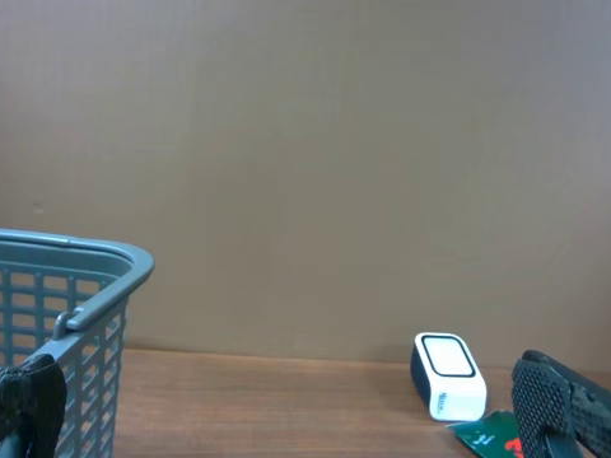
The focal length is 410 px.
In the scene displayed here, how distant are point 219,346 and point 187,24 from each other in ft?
1.738

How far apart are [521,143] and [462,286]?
0.260 m

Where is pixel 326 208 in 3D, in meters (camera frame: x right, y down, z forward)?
(0.034, -0.034, 0.681)

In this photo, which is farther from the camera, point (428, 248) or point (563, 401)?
point (428, 248)

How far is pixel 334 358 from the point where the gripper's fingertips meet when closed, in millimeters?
698

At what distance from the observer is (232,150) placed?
647 mm

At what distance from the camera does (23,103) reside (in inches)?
24.00

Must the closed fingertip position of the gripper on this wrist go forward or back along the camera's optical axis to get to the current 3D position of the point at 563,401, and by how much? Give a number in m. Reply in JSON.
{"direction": "back", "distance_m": 0.022}

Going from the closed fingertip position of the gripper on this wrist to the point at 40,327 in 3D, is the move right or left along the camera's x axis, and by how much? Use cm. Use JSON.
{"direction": "left", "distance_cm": 27.9}

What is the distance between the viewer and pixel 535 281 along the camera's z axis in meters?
0.742

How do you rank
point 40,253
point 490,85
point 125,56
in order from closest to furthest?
1. point 40,253
2. point 125,56
3. point 490,85

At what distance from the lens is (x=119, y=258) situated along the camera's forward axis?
1.338ft

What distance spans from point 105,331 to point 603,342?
2.864 ft

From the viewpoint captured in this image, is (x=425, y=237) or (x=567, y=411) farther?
(x=425, y=237)

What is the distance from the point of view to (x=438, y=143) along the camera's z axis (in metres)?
0.663

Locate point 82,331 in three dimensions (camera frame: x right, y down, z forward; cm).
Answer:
(-14.6, 6.7, 26.7)

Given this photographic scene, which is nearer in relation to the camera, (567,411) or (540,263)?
(567,411)

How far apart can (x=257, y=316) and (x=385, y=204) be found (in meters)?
0.294

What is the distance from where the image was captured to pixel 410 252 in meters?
0.712

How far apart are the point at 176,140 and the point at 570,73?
2.048 ft

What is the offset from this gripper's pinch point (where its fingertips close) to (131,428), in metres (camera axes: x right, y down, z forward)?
(-0.231, 0.234, 0.452)

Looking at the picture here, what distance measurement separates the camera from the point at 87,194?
65.2 cm

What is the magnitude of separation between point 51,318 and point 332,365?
1.542 ft

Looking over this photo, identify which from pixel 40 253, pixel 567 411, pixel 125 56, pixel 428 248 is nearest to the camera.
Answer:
pixel 567 411

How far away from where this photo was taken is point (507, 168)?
0.681 meters

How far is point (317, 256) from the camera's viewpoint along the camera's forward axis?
704mm

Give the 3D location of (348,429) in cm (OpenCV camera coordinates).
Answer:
(6.1, 28.7, 58.8)
